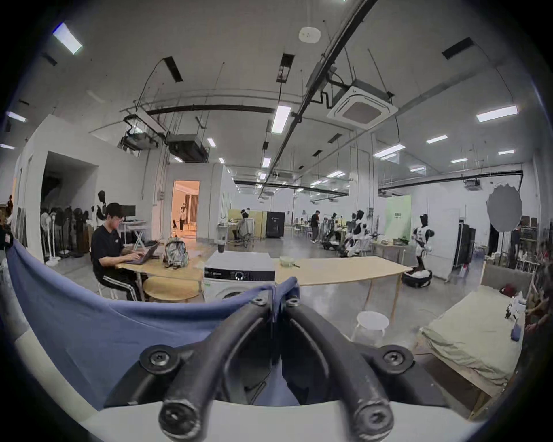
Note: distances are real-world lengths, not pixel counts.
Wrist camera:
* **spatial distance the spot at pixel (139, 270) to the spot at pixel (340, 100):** 358 cm
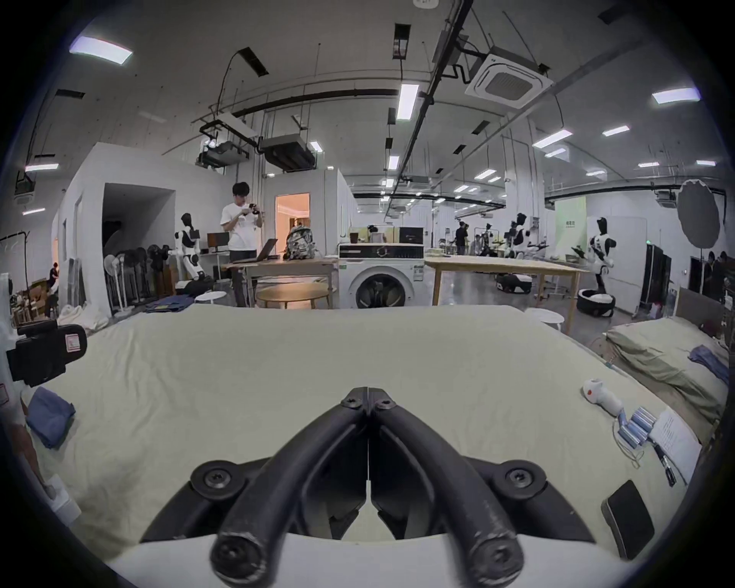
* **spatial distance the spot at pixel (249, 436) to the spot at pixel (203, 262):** 581 cm
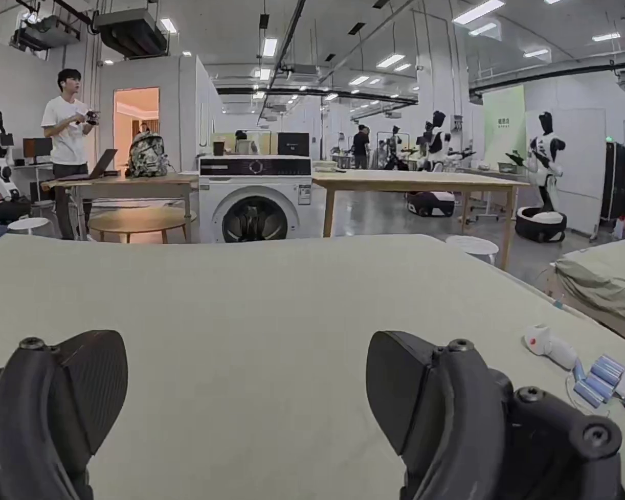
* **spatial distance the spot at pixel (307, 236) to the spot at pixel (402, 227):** 274 cm
